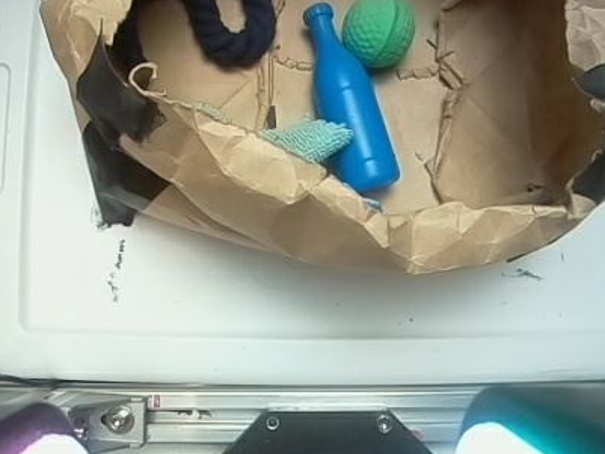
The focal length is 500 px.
<question>Pick the nearer of the spot at (127, 367) and the spot at (436, 44).
Options: the spot at (436, 44) | the spot at (127, 367)</question>
<answer>the spot at (127, 367)</answer>
<question>Does the cloth at (311, 139) lie beyond 200mm of the camera?
Options: Yes | No</question>
<answer>Yes</answer>
<question>what depth is the spot at (181, 415) at
Options: 576mm | 183mm | 393mm | 269mm</question>
<answer>269mm</answer>
<question>How far away does the spot at (525, 315) sit from the point where this was shot?
Options: 290mm | 492mm</question>
<answer>290mm</answer>
